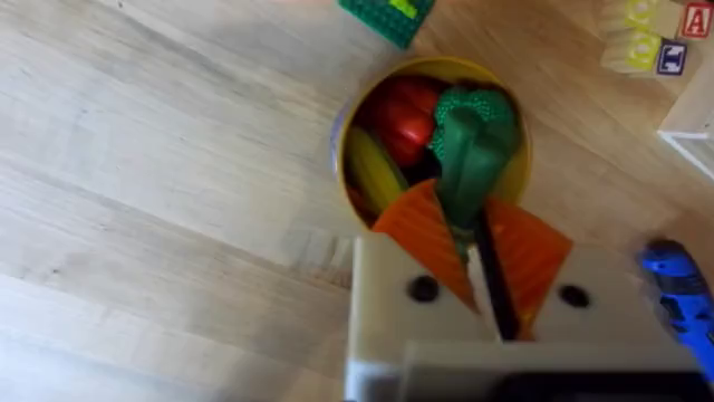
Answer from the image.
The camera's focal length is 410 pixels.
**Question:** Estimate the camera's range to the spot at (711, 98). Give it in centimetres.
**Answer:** 41.3 cm

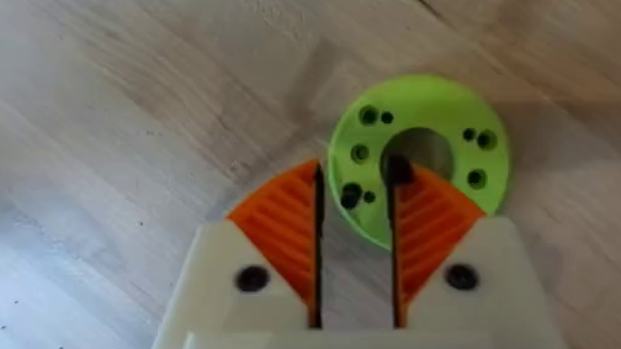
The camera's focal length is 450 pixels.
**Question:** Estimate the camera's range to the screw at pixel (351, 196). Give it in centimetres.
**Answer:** 22.4 cm

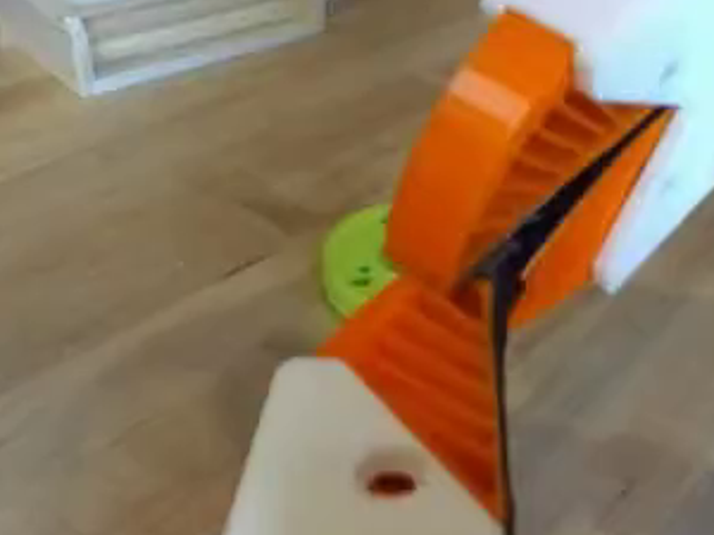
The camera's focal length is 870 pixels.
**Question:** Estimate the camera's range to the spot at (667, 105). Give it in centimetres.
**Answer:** 20.0 cm

